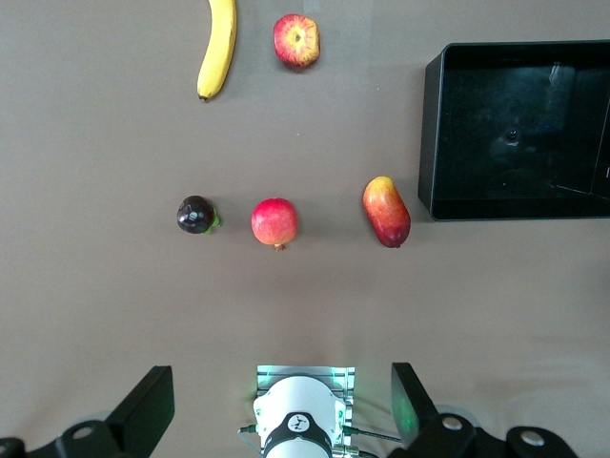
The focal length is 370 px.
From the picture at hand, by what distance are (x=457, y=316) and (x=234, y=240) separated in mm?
445

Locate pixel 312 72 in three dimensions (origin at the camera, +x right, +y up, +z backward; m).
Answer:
(0.007, 0.251, -0.578)

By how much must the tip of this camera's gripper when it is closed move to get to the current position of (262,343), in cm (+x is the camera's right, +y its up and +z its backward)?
(-7.9, -15.3, -55.9)

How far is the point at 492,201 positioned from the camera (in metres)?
0.630

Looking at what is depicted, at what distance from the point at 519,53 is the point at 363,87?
22.5cm

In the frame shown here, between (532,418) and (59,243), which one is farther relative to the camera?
(532,418)

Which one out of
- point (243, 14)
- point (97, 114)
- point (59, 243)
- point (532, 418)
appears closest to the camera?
point (243, 14)

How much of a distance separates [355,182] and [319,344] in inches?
12.76

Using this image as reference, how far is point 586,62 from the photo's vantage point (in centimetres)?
56.7

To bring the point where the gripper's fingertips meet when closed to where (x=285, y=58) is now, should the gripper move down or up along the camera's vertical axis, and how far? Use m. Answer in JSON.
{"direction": "up", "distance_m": 0.311}

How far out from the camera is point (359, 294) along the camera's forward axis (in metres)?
0.692

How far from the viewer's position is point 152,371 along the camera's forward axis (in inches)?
5.60

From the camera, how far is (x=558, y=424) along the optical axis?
784 millimetres

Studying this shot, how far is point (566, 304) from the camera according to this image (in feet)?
2.294

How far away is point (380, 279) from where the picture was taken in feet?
2.240

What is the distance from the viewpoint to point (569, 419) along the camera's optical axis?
0.781m

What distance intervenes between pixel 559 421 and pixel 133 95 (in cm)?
104.5

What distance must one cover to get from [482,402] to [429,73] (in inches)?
25.85

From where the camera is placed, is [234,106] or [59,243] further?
[59,243]

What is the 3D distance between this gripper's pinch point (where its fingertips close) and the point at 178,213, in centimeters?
48.7

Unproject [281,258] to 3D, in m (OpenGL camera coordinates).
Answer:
(-0.048, -0.045, -0.670)

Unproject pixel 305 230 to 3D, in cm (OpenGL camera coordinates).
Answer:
(-0.4, 0.5, -65.4)

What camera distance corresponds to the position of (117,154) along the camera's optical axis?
0.615 metres

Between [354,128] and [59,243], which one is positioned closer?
[354,128]

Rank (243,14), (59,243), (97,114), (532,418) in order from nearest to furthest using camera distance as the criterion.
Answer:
1. (243,14)
2. (97,114)
3. (59,243)
4. (532,418)

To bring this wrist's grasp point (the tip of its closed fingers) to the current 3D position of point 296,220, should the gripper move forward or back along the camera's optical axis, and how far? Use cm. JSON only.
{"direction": "forward", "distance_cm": 48.5}

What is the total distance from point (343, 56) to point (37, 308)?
72.1 cm
